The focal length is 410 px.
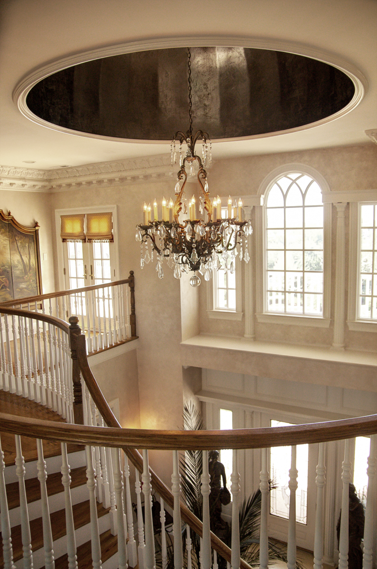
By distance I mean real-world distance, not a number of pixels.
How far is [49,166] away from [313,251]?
4.48 metres

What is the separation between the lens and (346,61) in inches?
106

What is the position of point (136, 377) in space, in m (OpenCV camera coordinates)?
(-0.90, 1.61, 7.11)

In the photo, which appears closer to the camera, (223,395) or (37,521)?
(37,521)

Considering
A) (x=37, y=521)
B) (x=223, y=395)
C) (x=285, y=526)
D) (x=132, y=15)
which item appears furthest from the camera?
(x=223, y=395)

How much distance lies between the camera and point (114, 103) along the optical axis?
4.23 m

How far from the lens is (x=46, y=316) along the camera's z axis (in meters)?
3.85

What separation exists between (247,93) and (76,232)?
15.0 feet

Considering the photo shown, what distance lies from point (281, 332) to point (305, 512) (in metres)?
2.55

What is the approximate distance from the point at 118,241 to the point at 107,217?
49 cm

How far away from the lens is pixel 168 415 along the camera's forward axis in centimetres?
693

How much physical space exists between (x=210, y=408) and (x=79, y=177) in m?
4.63

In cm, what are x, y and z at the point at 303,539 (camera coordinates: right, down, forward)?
(142, 314, 505)

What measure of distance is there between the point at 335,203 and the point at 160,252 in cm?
346

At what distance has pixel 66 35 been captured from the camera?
2270 millimetres

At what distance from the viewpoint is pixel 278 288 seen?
642cm

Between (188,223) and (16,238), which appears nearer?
(188,223)

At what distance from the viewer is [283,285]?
20.9ft

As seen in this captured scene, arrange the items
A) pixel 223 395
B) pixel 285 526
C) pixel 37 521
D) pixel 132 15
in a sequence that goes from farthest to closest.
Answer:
pixel 223 395
pixel 285 526
pixel 37 521
pixel 132 15

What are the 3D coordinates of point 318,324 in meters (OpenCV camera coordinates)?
(1.91, 0.59, 6.04)

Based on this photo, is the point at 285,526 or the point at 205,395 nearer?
the point at 285,526

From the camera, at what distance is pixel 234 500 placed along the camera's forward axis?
150cm

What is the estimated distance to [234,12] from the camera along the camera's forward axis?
2.07 metres
